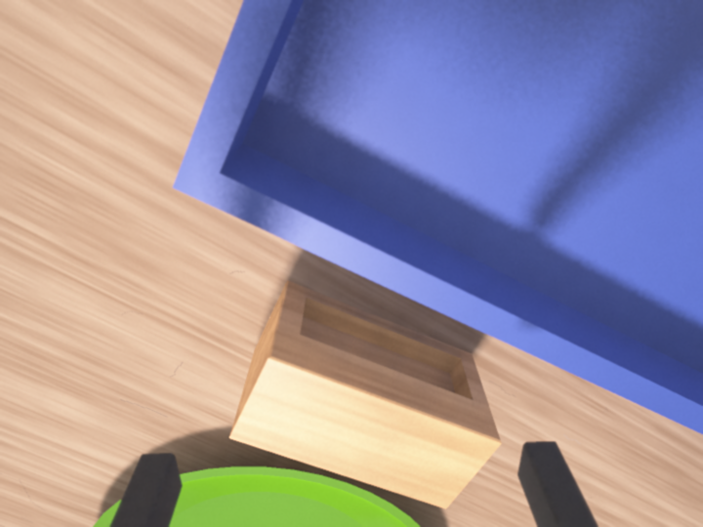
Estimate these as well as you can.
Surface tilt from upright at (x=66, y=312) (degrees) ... 90
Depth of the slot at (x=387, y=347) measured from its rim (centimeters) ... 0.7
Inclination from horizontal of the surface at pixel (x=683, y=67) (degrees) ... 0
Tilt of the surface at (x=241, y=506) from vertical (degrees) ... 90
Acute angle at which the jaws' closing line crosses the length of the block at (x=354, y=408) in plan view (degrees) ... 26
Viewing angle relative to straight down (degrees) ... 28
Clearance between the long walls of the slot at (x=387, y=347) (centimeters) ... 2.0
